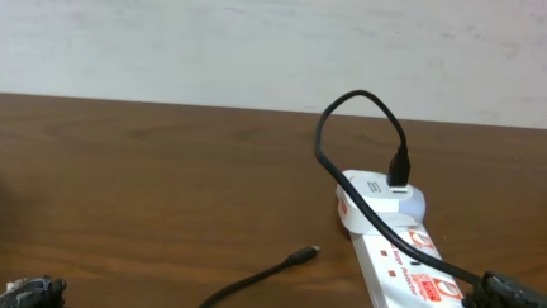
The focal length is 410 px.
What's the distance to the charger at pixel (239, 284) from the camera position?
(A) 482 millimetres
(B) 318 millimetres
B
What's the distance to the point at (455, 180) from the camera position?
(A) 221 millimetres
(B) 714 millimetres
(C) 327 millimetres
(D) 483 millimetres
D
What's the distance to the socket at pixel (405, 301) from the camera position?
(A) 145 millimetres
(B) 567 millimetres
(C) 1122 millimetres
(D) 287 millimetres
D
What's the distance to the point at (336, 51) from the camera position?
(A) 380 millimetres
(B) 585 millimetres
B
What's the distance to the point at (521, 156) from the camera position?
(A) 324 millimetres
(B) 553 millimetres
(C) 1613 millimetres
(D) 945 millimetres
B
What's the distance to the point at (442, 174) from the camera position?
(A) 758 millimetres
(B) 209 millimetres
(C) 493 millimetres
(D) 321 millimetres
C
